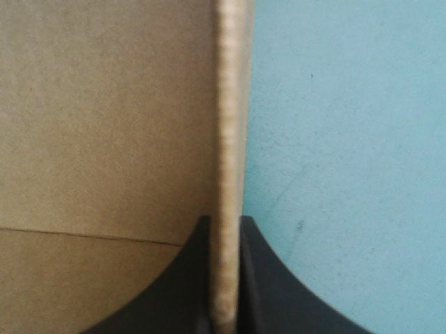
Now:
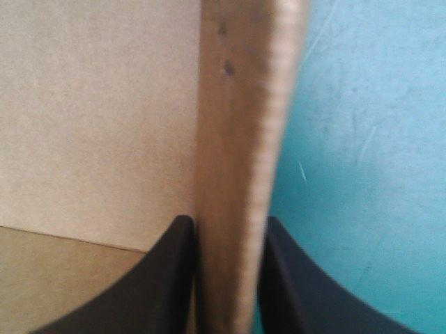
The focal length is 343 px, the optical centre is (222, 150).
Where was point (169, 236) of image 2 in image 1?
on the gripper
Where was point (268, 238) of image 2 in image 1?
on the gripper
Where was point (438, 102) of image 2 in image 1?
[264, 173]
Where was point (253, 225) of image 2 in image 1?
moved
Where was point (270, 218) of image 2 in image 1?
on the gripper
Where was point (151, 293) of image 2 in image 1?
on the gripper
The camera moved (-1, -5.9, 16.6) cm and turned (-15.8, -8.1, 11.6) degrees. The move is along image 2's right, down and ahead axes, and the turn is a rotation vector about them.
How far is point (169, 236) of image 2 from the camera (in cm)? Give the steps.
In image 1: it moves with the camera, so can't triangulate
Estimated depth: about 10.0 cm
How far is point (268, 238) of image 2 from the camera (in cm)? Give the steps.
In image 1: it moves with the camera, so can't triangulate
Estimated depth: about 10.2 cm
